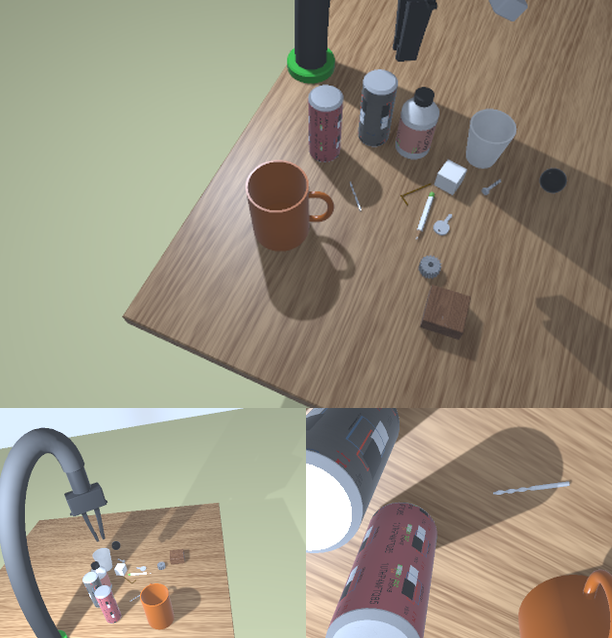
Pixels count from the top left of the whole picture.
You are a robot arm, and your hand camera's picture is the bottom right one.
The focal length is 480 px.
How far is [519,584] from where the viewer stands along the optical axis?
1.312 ft

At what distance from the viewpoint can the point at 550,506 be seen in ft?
1.193

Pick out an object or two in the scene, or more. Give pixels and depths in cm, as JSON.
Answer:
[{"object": "can", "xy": [322, 474], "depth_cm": 21.0}]

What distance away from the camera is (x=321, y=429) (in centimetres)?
23.5

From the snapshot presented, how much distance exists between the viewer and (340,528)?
22.3cm

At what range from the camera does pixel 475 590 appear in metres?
0.404

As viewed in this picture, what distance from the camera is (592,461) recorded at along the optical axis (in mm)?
345

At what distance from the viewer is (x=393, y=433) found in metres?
0.306

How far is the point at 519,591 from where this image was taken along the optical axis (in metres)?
0.403
